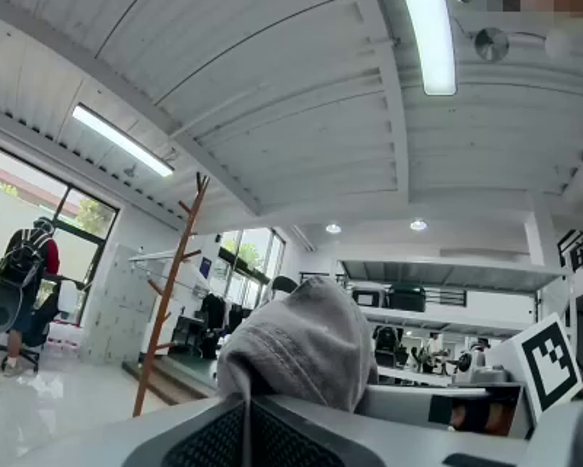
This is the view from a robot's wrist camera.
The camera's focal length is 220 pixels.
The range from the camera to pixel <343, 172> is 8.4 ft.
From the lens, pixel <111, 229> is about 9.9 ft away.
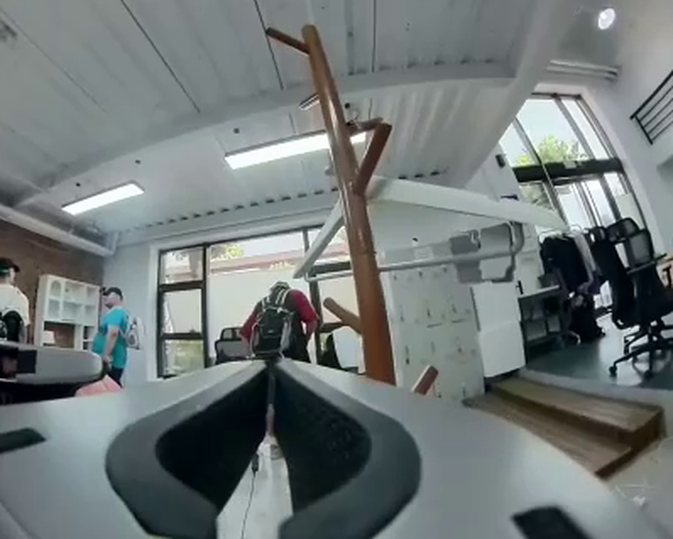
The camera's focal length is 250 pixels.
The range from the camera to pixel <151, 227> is 11.3 ft.
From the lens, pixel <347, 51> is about 4.8 ft away.
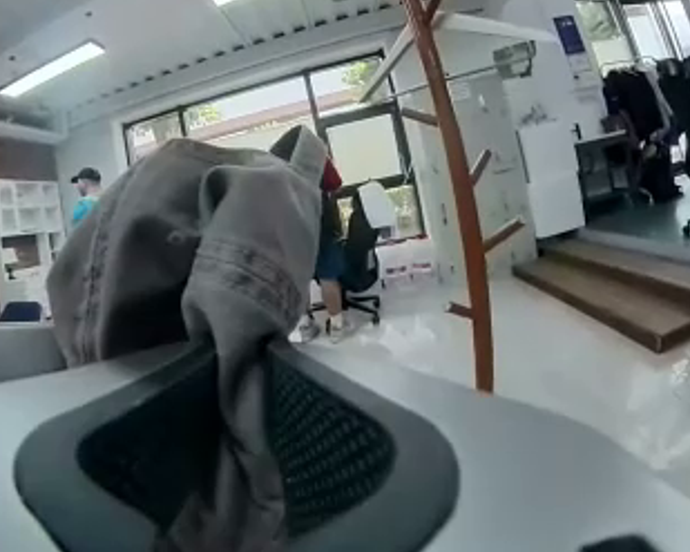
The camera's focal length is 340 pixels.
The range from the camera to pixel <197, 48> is 8.9 ft.
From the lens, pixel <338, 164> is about 12.3 ft away.
